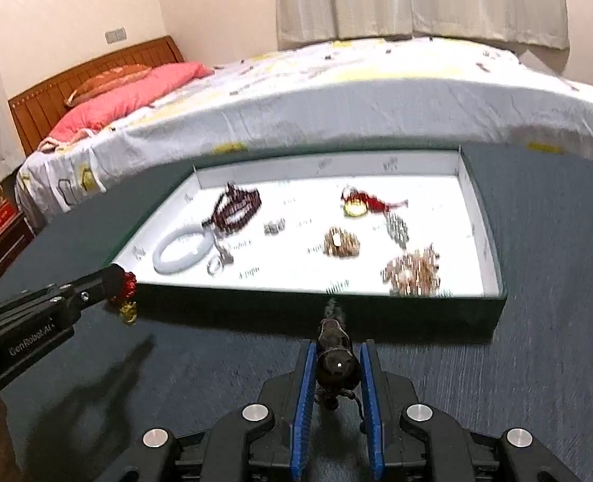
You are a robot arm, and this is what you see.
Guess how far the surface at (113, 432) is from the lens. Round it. Its depth is about 17 centimeters.
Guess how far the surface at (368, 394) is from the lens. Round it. Its depth is about 9 centimeters.
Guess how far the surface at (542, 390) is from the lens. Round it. Its depth is about 13 centimeters.
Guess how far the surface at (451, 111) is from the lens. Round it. Its depth is about 44 centimeters.
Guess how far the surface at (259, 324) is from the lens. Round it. Its depth is about 22 centimeters.
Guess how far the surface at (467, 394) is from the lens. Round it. Its depth is about 14 centimeters.
